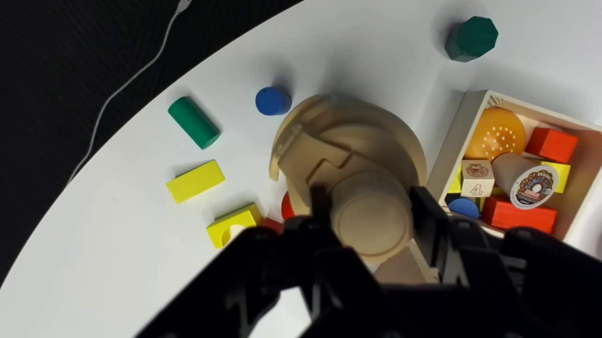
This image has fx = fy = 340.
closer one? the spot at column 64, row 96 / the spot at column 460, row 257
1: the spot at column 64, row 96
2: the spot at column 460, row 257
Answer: 2
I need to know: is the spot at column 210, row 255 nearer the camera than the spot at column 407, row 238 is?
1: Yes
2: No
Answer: 2
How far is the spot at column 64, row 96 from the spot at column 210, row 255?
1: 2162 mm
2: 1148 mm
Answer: 2
